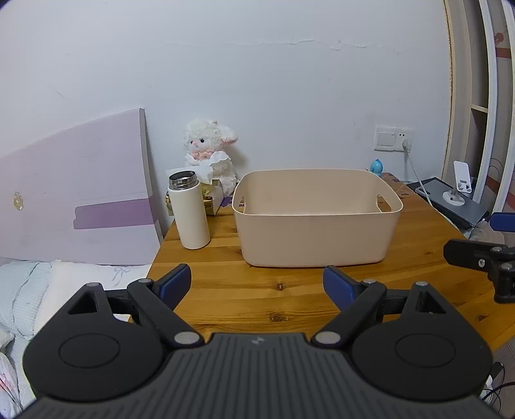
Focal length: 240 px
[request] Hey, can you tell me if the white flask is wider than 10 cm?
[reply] No
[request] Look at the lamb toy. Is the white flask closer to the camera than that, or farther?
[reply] closer
